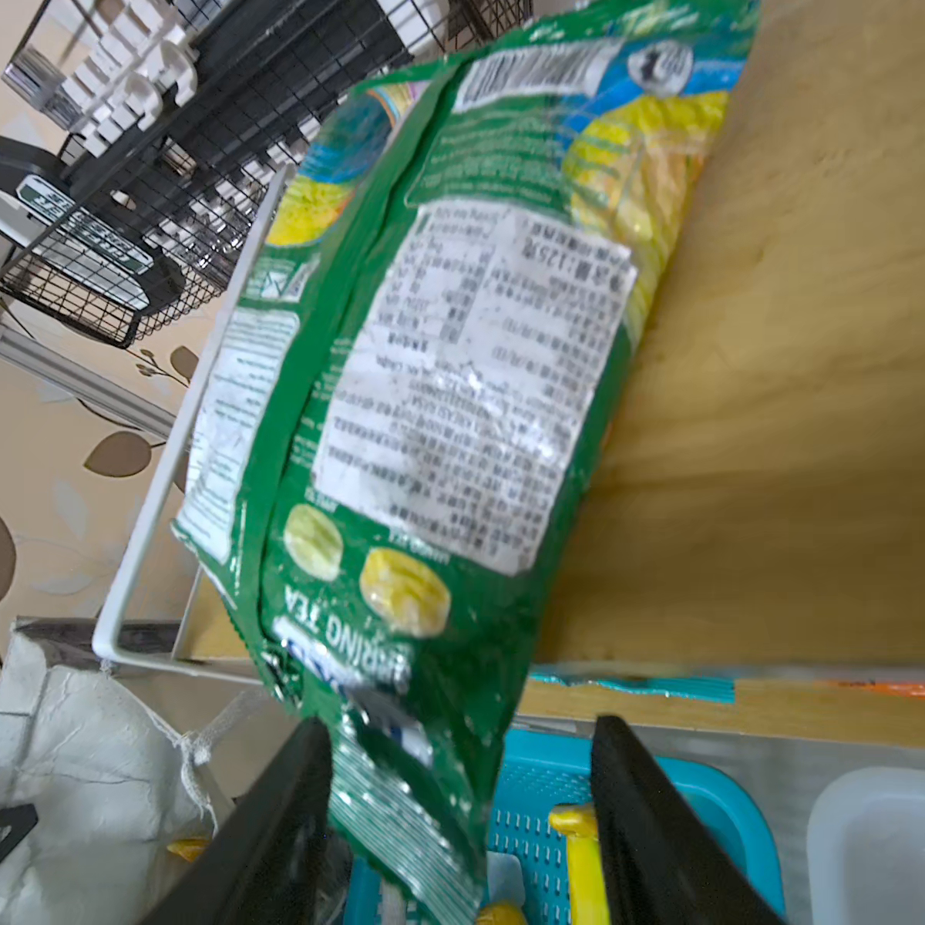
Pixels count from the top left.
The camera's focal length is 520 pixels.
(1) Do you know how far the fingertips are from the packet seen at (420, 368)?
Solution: roughly 65mm
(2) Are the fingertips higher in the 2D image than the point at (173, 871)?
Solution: yes
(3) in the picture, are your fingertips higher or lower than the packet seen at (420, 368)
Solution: lower
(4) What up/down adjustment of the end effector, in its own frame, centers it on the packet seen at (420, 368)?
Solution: 57mm up
